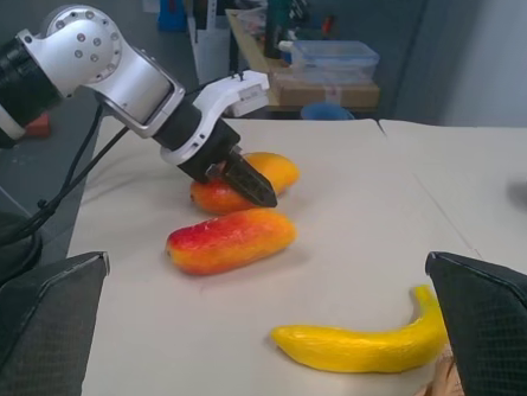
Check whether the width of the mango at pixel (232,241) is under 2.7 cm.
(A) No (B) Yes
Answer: (A) No
